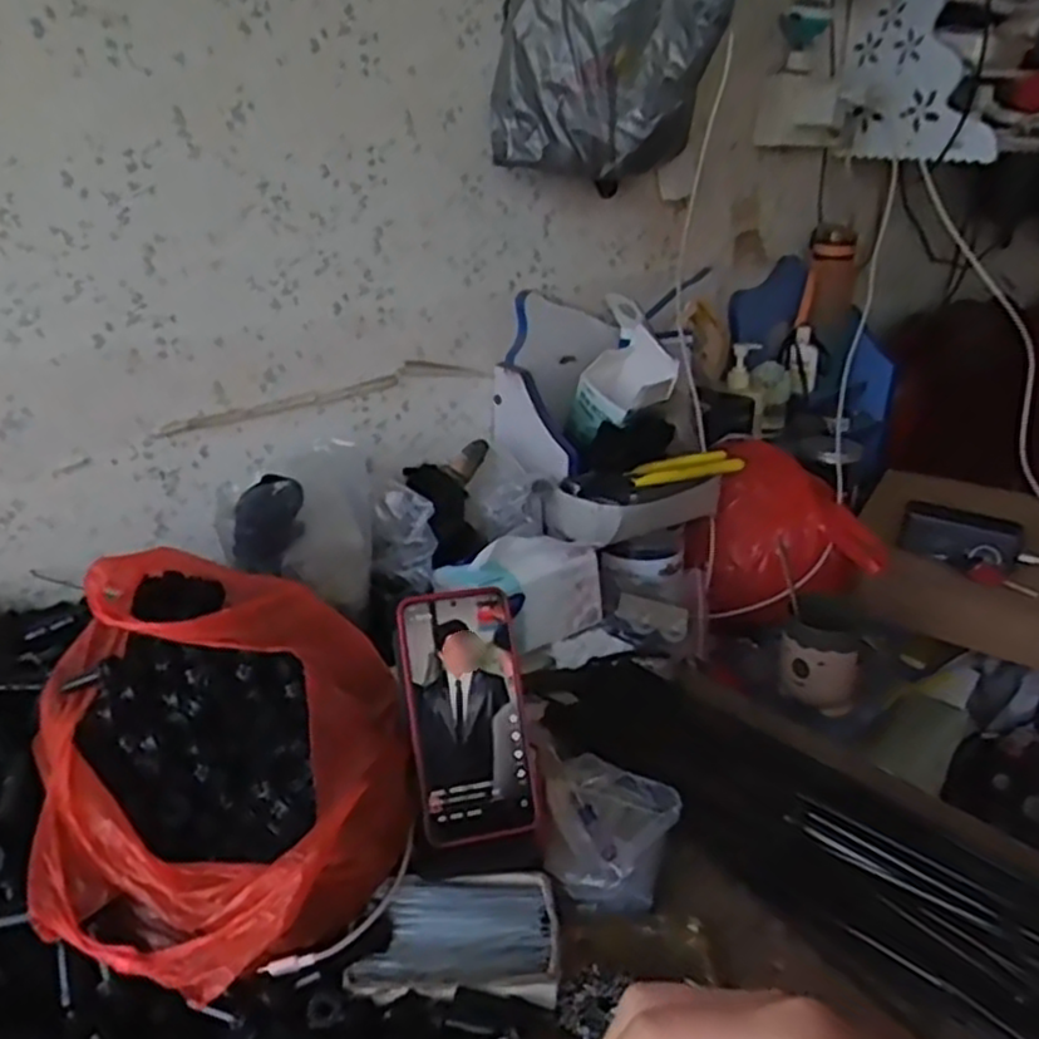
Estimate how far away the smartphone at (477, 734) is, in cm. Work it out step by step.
Edge pixels: (445, 591), (485, 841)
Real size parallel to the image plane ≈ 17.2 cm
Apparent size = sqrt((485 - 445)^2 + (841 - 591)^2) = 253 px
Focal length ≈ 870 px
Depth = focal length * real size / apparent size = 870 * 17.2 / 253 = 59.1 cm
